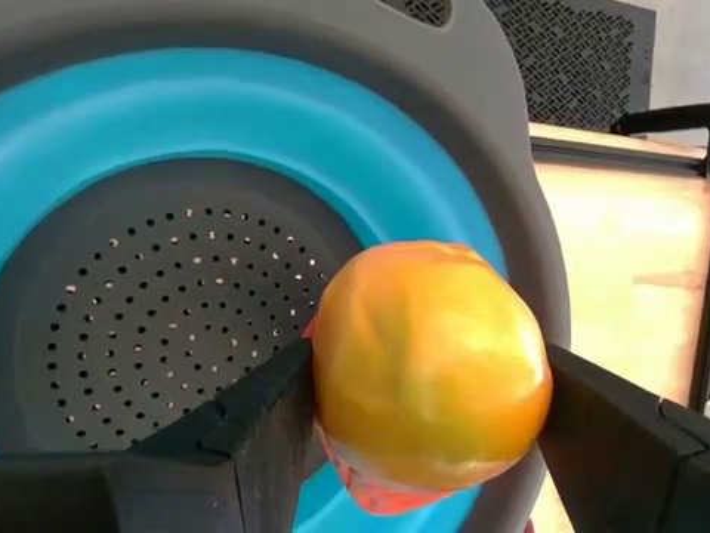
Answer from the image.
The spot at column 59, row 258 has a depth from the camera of 152mm.
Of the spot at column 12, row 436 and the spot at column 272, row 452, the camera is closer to the spot at column 272, row 452.
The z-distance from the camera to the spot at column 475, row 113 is 122mm.
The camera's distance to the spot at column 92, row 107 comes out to 108mm.
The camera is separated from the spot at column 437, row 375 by 82mm.
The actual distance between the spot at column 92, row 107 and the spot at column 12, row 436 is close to 110mm.
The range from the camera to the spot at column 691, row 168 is 520mm.
